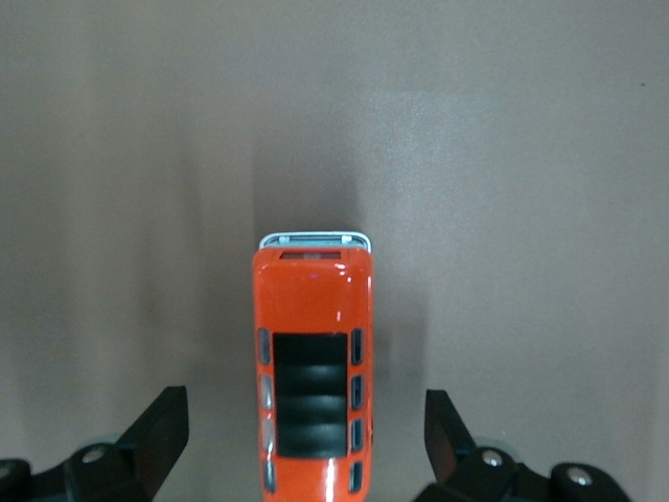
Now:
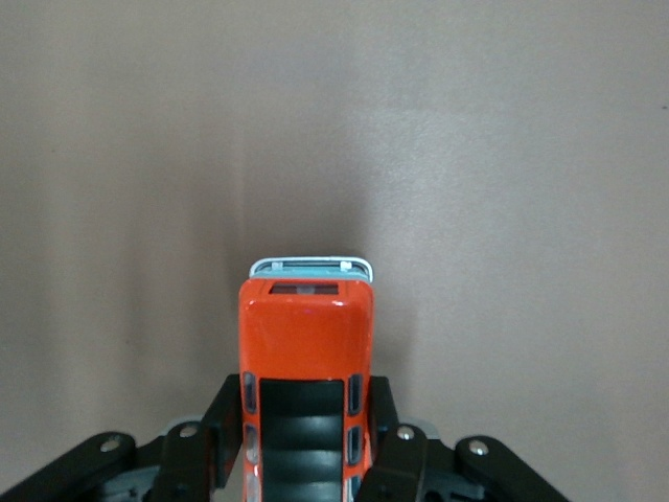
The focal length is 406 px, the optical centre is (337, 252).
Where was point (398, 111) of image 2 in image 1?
[396, 92]
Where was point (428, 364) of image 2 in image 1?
[426, 327]
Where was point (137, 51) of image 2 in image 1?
[155, 41]
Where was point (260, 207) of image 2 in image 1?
[270, 183]
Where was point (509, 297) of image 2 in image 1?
[501, 264]
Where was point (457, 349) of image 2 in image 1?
[453, 313]
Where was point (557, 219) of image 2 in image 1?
[544, 190]
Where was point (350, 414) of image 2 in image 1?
[353, 364]
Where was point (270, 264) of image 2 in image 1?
[277, 238]
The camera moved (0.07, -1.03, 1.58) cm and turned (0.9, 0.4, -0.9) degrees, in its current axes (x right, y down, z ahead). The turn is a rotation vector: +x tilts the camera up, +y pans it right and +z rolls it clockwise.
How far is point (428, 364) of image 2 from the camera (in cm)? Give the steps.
In image 1: (426, 327)
Lens distortion: small
Without the rotation = (426, 327) rotated by (-0.9, -0.4, 0.9) degrees = (422, 335)
Shift in y = 335 - 364 = -29 px
Pixels from centre = 335 - 252 = 83 px
Depth = (focal length * move down - pixels from centre * move ahead) / shift = (406 * (-1.03) - 83 * 1.58) / (-29) = (-418.18 - 131.14) / (-29) = -549.32 / (-29) = 18.9 cm
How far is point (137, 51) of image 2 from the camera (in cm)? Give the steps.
In image 1: (155, 41)
Lens distortion: small
Without the rotation = (155, 41) rotated by (-0.9, -0.4, 0.9) degrees = (156, 46)
Shift in x = 156 - 137 = 19 px
Pixels from centre = 156 - 337 = -181 px
Depth = (focal length * move right - pixels from centre * move ahead) / shift = (406 * 0.07 - (-181) * 1.58) / 19 = (28.42 - (-285.98)) / 19 = 314.4 / 19 = 16.5 cm
